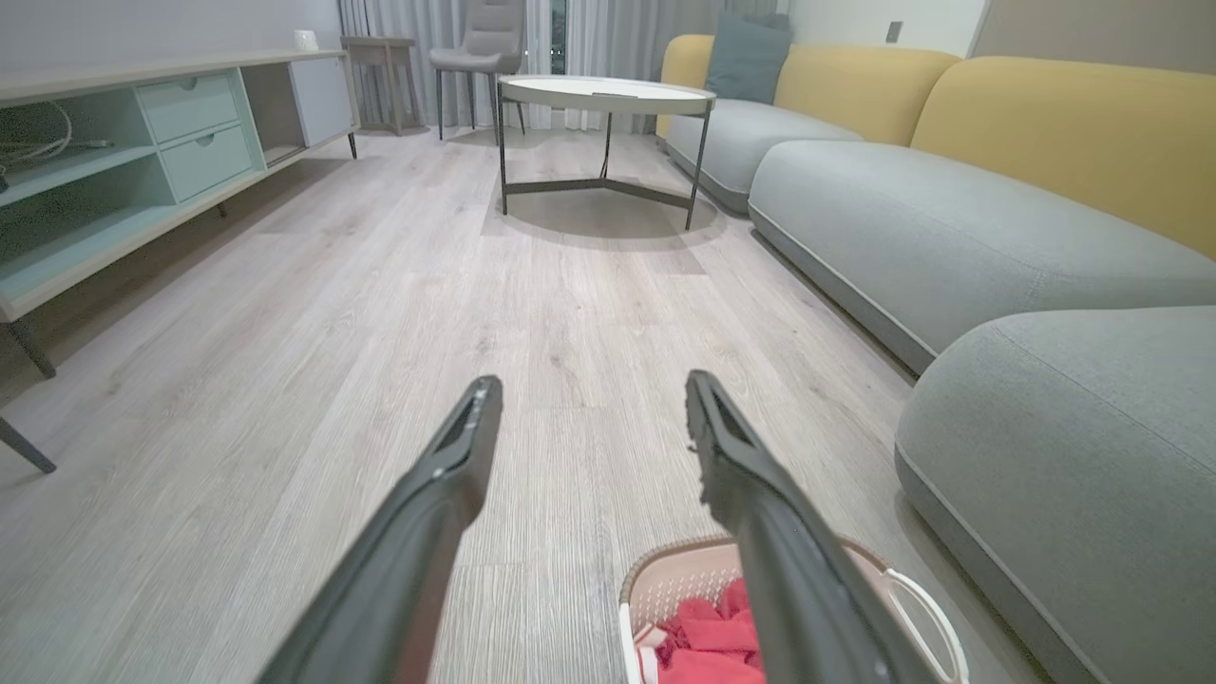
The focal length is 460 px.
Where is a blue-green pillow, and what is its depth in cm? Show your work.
Location: (749, 53)
Opposite edges: (712, 51), (779, 72)
Apparent span = √((779 − 712)² + (72 − 51)²) = 70 px
Real span ≈ 43.2 cm
Depth = focal length × real span / apparent span = 460 × 43.2 / 70 = 283.9 cm
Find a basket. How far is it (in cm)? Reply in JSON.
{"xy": [690, 568], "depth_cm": 50.7}
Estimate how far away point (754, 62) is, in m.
2.76
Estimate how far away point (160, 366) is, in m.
0.94
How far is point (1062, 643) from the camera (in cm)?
45.1
